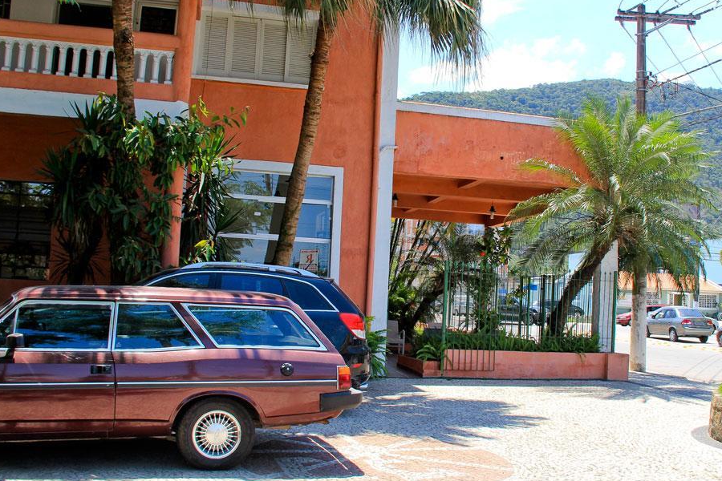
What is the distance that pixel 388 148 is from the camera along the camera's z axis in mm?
13598

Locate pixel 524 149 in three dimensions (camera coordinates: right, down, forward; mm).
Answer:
(3263, -1820, 14998)

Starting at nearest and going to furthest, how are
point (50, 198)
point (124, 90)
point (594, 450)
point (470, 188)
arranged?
1. point (594, 450)
2. point (124, 90)
3. point (50, 198)
4. point (470, 188)

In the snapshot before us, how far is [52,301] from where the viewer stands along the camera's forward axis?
643 centimetres

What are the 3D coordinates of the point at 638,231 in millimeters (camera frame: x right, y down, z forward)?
(5198, -176, 13918)

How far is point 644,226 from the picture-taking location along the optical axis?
13.6 m

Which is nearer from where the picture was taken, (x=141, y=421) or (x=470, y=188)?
(x=141, y=421)

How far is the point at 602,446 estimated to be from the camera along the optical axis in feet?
26.9

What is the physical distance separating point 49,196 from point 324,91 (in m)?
4.94

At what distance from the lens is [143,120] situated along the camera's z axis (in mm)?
10434

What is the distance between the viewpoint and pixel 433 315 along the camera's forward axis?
18.0 meters

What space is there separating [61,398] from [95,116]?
5.37m

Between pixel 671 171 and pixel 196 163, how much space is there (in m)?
8.93

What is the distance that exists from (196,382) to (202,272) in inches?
128

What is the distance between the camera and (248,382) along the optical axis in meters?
6.44

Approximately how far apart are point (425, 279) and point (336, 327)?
1074 cm

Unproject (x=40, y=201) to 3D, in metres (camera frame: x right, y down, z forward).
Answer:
(-5.32, -0.64, 12.98)

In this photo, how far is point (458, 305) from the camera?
13702 mm

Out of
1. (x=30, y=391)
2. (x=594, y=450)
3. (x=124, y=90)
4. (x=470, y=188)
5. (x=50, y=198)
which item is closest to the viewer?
(x=30, y=391)

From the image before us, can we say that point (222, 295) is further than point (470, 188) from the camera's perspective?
No

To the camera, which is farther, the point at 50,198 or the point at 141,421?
the point at 50,198

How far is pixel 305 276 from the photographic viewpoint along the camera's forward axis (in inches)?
371

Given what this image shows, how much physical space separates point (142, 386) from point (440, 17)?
6979 mm
